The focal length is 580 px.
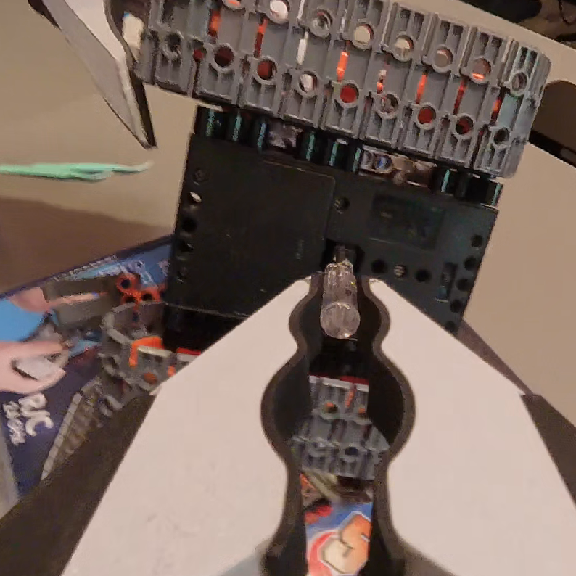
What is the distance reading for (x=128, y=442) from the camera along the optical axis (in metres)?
0.09

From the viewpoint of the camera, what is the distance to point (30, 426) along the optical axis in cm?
27.3

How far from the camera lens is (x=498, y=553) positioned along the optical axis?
0.212ft

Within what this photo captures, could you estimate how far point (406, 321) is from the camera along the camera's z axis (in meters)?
0.11

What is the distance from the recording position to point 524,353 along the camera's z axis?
13.69 inches

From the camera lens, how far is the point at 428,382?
9.4 centimetres

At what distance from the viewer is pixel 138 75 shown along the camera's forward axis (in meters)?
0.18
